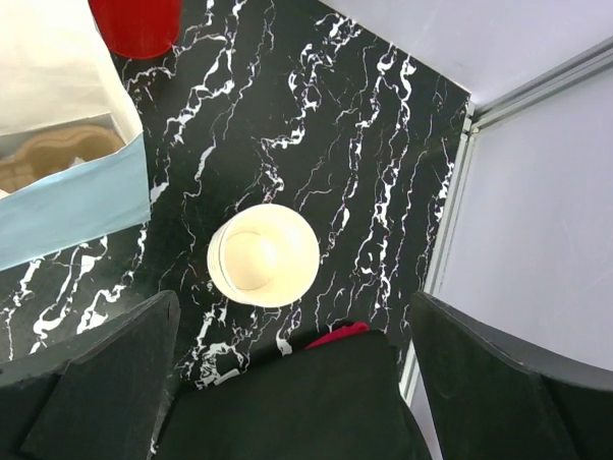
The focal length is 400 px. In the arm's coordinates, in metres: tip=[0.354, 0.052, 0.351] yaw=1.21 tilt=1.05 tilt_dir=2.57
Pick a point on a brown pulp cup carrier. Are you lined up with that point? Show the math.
Brown pulp cup carrier: at (50, 152)
Going straight down, the gripper lands at: (196, 305)
Gap right in the picture ≈ -0.153 m
Gap up in the picture ≈ 0.153 m
Picture right, in the arm's axes = (cos(yaw), sin(yaw)) = (cos(1.21), sin(1.21)) = (0.353, 0.936)
Picture up, in the arm's axes = (-sin(yaw), cos(yaw)) = (-0.936, 0.353)
Move = gap right · picture right + gap up · picture up = -0.153 · (0.353, 0.936) + 0.153 · (-0.936, 0.353) = (-0.197, -0.089) m
New position = tip + move = (0.354, 0.052) + (-0.197, -0.089) = (0.157, -0.037) m
Distance to move = √((-0.197)² + (-0.089)²) = 0.216 m
Lined up (within 0.02 m)? 0.216 ≥ 0.02, so no
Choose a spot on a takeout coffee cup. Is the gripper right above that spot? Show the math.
Takeout coffee cup: at (263, 253)
Going straight down, the gripper lands at: (196, 305)
Gap right in the picture ≈ 0.061 m
Gap up in the picture ≈ 0.055 m
Picture right, in the arm's axes = (cos(yaw), sin(yaw)) = (cos(1.21), sin(1.21)) = (0.353, 0.936)
Picture up, in the arm's axes = (-sin(yaw), cos(yaw)) = (-0.936, 0.353)
Move = gap right · picture right + gap up · picture up = 0.061 · (0.353, 0.936) + 0.055 · (-0.936, 0.353) = (-0.030, 0.077) m
New position = tip + move = (0.354, 0.052) + (-0.030, 0.077) = (0.324, 0.129) m
Distance to move = √((-0.030)² + 0.077²) = 0.083 m
Lined up (within 0.02 m)? 0.083 ≥ 0.02, so no
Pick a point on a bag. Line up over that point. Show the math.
Bag: at (43, 80)
Going straight down, the gripper lands at: (196, 305)
Gap right in the picture ≈ -0.143 m
Gap up in the picture ≈ 0.183 m
Picture right, in the arm's axes = (cos(yaw), sin(yaw)) = (cos(1.21), sin(1.21)) = (0.353, 0.936)
Picture up, in the arm's axes = (-sin(yaw), cos(yaw)) = (-0.936, 0.353)
Move = gap right · picture right + gap up · picture up = -0.143 · (0.353, 0.936) + 0.183 · (-0.936, 0.353) = (-0.222, -0.069) m
New position = tip + move = (0.354, 0.052) + (-0.222, -0.069) = (0.132, -0.017) m
Distance to move = √((-0.222)² + (-0.069)²) = 0.232 m
Lined up already (within 0.02 m)? 0.232 ≥ 0.02, so no
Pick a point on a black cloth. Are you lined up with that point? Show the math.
Black cloth: at (319, 417)
Going straight down, the gripper lands at: (196, 305)
Gap right in the picture ≈ 0.131 m
Gap up in the picture ≈ -0.124 m
Picture right, in the arm's axes = (cos(yaw), sin(yaw)) = (cos(1.21), sin(1.21)) = (0.353, 0.936)
Picture up, in the arm's axes = (-sin(yaw), cos(yaw)) = (-0.936, 0.353)
Move = gap right · picture right + gap up · picture up = 0.131 · (0.353, 0.936) + (-0.124) · (-0.936, 0.353) = (0.162, 0.079) m
New position = tip + move = (0.354, 0.052) + (0.162, 0.079) = (0.516, 0.131) m
Distance to move = √(0.162² + 0.079²) = 0.180 m
Lined up (within 0.02 m)? 0.180 ≥ 0.02, so no
